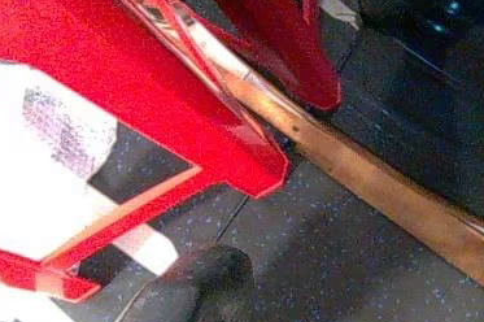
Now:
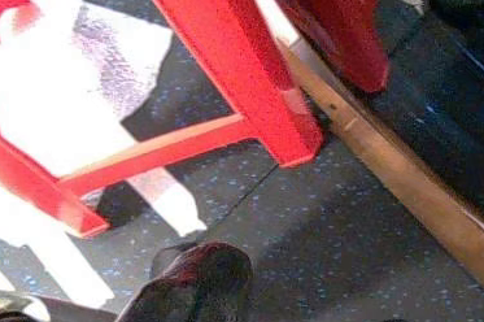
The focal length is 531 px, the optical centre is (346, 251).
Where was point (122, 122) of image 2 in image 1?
[90, 182]
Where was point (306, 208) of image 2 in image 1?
[285, 233]
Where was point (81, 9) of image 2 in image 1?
[30, 79]
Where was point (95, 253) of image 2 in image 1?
[84, 316]
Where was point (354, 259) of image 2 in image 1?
[342, 274]
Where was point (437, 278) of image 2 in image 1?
[428, 279]
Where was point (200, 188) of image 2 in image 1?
[178, 232]
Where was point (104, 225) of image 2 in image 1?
[89, 286]
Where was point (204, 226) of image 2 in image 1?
hidden
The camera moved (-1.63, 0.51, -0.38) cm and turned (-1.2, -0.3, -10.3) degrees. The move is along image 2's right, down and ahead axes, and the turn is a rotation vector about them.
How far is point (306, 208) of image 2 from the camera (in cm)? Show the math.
Match in image 1: (285, 233)
Lens distortion: small
With the camera's turn undone = (285, 233) rotated by (1.2, 0.3, 10.3) degrees = (293, 212)
Parallax in x = 293 - 306 = -13 px
Pixels from centre = 293 - 346 = -53 px
Depth = (focal length * move right - pixels from centre * move ahead) / parallax = (531 * (-1.63) - (-53) * (-0.38)) / (-13) = (-865.53 - 20.14) / (-13) = -885.67 / (-13) = 68.1 cm
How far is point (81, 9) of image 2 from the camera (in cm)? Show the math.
Match in image 1: (30, 79)
Lens distortion: small
With the camera's turn undone = (30, 79) rotated by (1.2, 0.3, 10.3) degrees = (68, 13)
Parallax in x = 68 - 81 = -13 px
Pixels from centre = 68 - 346 = -278 px
Depth = (focal length * move right - pixels from centre * move ahead) / parallax = (531 * (-1.63) - (-278) * (-0.38)) / (-13) = (-865.53 - 105.64) / (-13) = -971.17 / (-13) = 74.7 cm
